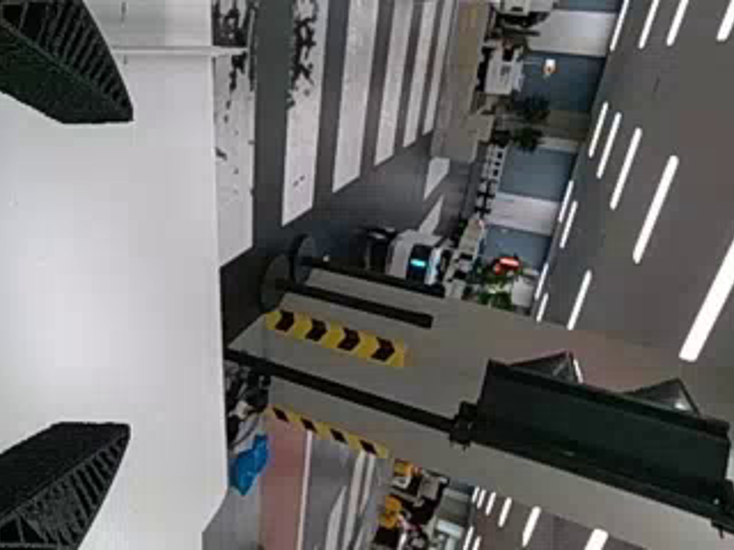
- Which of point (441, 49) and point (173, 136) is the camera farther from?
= point (441, 49)
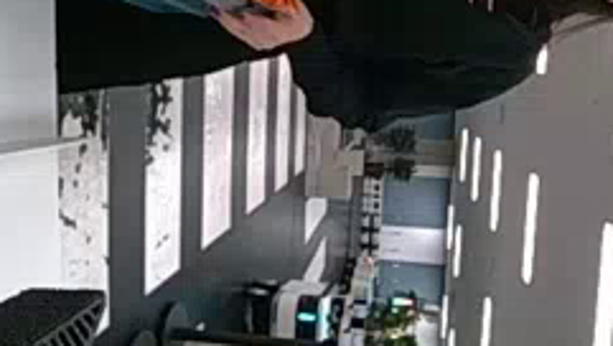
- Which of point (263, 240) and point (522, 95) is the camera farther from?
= point (522, 95)
